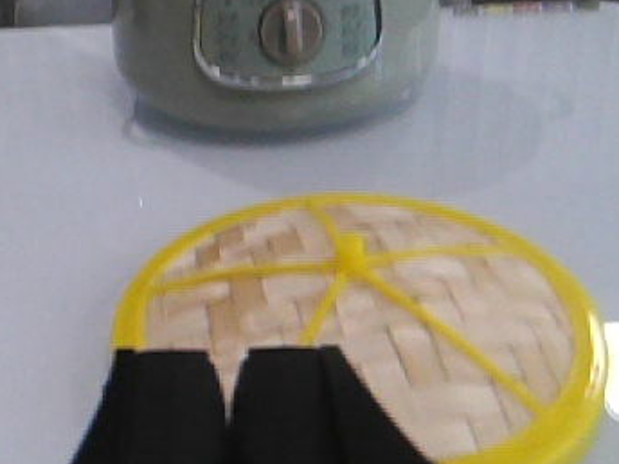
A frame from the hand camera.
farther object (the spot at column 116, row 141 | the spot at column 173, row 303) ... The spot at column 116, row 141
depth of the spot at column 616, row 33 ... 0.807 m
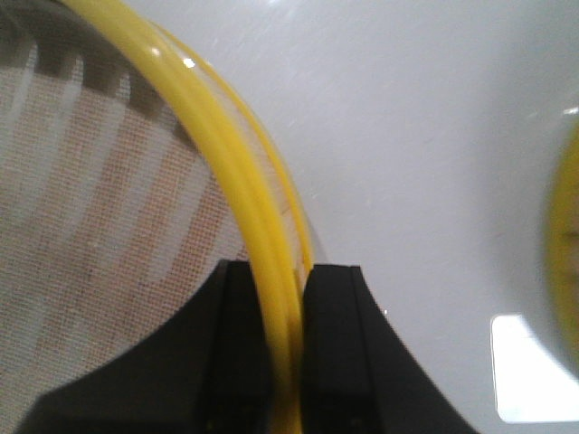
farther object (the spot at column 319, row 180 | the spot at column 208, row 95) ... The spot at column 319, row 180
depth of the spot at column 93, row 38 ... 0.151 m
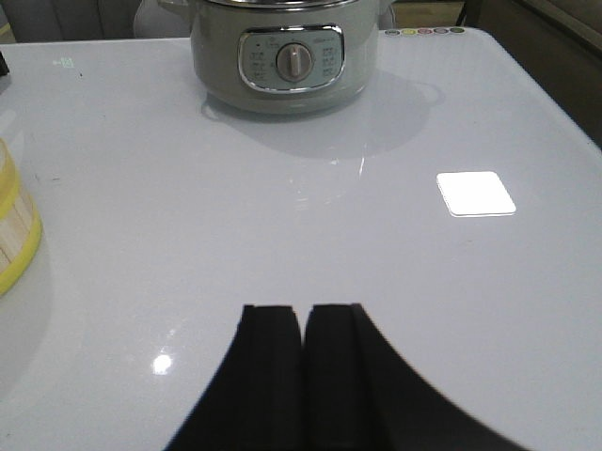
farther object (the spot at column 55, row 359 | the spot at column 238, row 82) ... The spot at column 238, row 82
depth of the spot at column 102, row 51 ... 0.757 m
